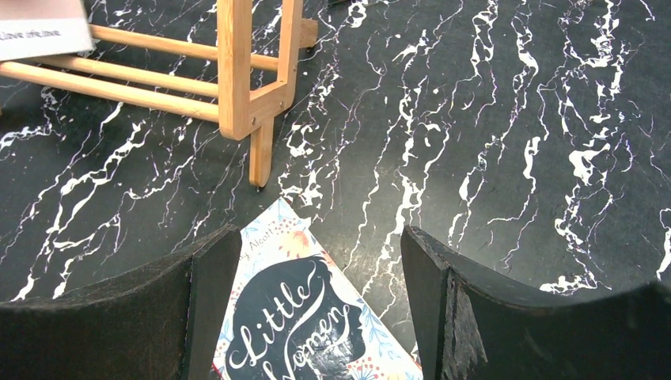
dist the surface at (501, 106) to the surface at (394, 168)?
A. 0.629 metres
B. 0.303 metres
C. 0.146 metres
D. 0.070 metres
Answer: C. 0.146 metres
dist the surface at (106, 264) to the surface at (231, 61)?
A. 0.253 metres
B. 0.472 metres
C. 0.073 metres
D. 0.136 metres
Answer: A. 0.253 metres
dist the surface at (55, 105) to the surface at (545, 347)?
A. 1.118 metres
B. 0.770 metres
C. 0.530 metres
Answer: C. 0.530 metres
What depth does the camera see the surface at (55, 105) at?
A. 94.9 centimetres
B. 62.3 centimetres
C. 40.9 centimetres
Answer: C. 40.9 centimetres
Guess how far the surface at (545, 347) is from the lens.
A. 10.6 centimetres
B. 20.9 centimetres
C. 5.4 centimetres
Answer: C. 5.4 centimetres
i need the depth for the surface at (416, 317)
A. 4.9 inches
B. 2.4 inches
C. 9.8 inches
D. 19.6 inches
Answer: A. 4.9 inches
